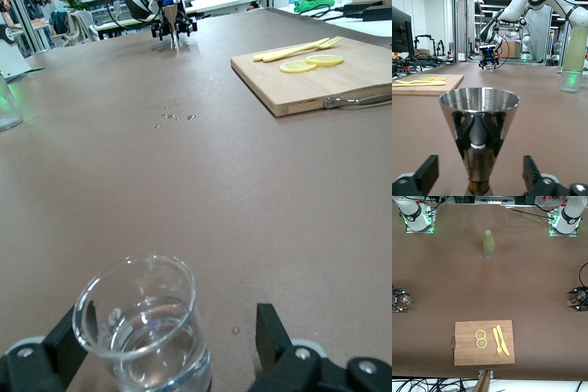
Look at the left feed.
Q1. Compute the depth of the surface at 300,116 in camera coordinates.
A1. 0.384 meters.

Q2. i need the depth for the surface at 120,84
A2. 0.694 meters.

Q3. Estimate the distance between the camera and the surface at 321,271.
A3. 0.187 meters.

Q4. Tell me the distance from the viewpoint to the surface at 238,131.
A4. 0.378 meters.

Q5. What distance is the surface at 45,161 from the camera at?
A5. 0.403 meters.

